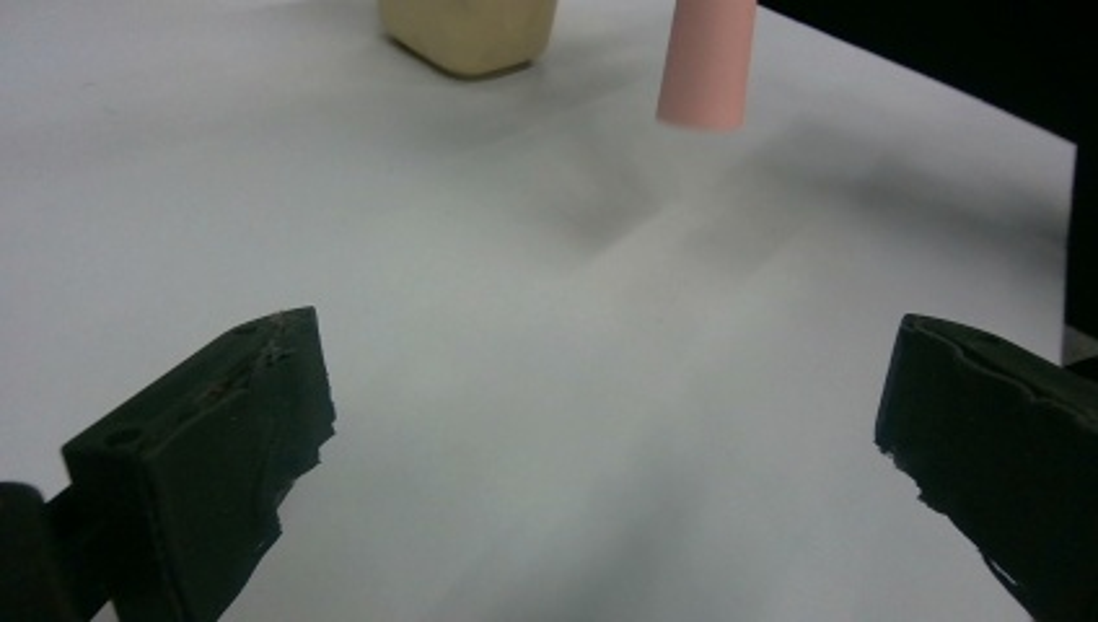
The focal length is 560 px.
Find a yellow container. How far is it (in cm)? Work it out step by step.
Location: (477, 37)
Opposite edges: (394, 38), (547, 38)
Size in pixels = 547 - 394 = 153 px
Real size: about 8.7 cm
Distance = focal length * real size / size in pixels = 560 * 8.7 / 153 = 31.8 cm
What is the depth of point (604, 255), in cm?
23.4
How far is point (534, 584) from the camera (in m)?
0.14
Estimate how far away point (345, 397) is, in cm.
16.5
